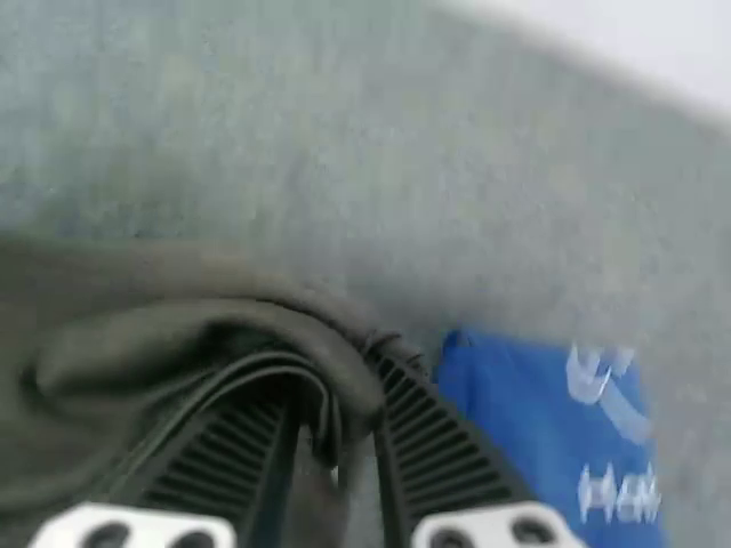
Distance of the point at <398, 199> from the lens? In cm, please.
Maybe 35.9 centimeters.

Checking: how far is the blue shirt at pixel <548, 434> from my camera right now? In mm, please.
Maybe 290 millimeters.

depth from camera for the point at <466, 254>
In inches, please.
Approximately 13.9 inches.

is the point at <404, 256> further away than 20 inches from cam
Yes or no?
no

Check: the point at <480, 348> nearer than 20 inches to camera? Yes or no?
yes

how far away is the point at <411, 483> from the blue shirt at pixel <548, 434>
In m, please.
0.231 meters

